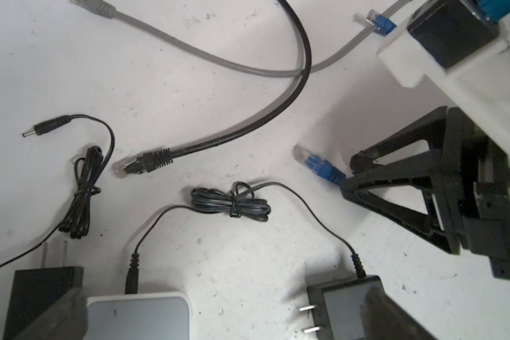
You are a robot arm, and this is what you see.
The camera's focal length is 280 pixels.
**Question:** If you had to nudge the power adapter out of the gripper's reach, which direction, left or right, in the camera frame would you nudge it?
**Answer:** Right.

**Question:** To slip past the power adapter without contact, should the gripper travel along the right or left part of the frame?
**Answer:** Left.

